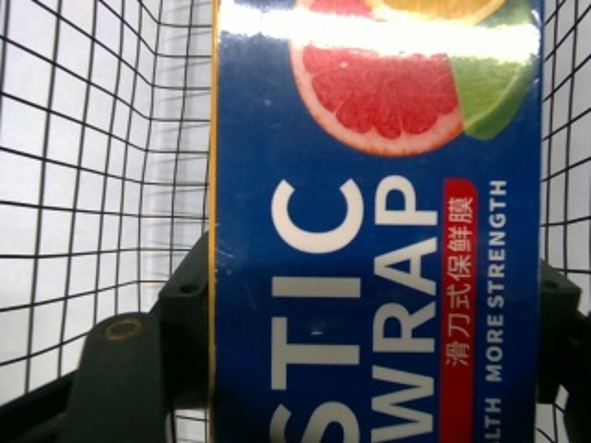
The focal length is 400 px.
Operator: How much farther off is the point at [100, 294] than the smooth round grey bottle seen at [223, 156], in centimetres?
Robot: Not visible.
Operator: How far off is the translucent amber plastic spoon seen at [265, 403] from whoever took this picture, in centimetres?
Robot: Not in the image.
Operator: How far off is the point at [490, 401] from the point at [492, 104], in centimetres?
Robot: Approx. 4.1 cm.
Operator: Give me the range from the camera to the point at [170, 119]. (Unit: centimetres)
Robot: Approx. 17.5 cm.
Operator: Can you see the plastic wrap box? (yes/no)
Robot: Yes.
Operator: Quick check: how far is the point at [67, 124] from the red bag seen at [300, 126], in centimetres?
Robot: Can't see any red bag.
